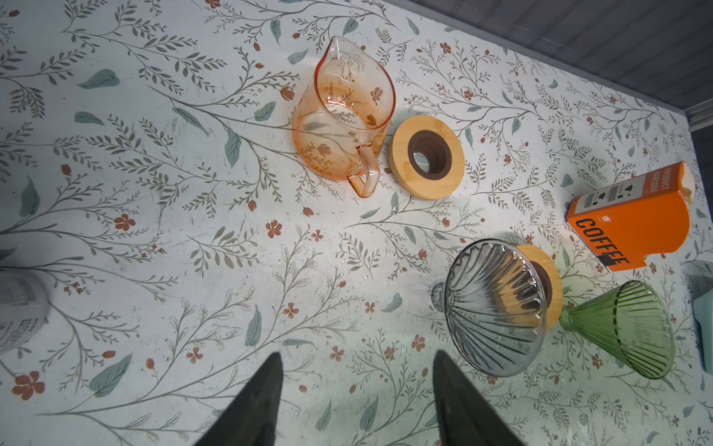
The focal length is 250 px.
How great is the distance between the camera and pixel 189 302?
0.228m

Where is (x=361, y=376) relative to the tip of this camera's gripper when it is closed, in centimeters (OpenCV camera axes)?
(0.6, 9.7, 16.4)

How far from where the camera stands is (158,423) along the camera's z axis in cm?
20.6

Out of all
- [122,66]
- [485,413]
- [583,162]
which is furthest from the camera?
[583,162]

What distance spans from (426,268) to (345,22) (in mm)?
320

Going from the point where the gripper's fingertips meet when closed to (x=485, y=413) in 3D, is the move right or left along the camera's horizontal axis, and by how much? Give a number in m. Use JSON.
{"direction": "right", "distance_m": 0.035}

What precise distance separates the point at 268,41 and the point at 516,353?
0.408 metres

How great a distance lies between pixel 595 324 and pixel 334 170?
13.47 inches

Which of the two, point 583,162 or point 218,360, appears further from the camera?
point 583,162

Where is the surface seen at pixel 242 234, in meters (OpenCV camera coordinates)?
(-0.115, 0.011, 0.252)

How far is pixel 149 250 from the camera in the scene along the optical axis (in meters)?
0.227

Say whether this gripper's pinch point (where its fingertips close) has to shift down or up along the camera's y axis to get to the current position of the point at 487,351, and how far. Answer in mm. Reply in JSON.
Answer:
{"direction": "down", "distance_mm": 58}

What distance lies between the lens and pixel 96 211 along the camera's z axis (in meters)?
0.221

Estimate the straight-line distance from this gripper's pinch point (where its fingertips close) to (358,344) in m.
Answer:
0.183

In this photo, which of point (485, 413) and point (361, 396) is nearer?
point (485, 413)

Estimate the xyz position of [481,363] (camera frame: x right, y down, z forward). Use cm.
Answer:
(10.6, 11.1, 21.2)

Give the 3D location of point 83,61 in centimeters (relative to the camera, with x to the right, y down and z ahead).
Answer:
(-26.2, -14.5, 24.0)

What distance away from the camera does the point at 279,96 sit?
29.0 centimetres

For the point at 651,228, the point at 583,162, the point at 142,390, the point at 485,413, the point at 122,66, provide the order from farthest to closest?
the point at 583,162
the point at 651,228
the point at 122,66
the point at 142,390
the point at 485,413

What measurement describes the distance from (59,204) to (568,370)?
58.6 centimetres

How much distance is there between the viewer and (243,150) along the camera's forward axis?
26.7 centimetres

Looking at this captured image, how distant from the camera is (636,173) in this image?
0.458m

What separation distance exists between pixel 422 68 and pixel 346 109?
140mm

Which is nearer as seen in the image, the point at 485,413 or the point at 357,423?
the point at 485,413

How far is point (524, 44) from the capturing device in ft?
1.530

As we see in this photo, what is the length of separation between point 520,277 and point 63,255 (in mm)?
411

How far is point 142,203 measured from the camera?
0.232m
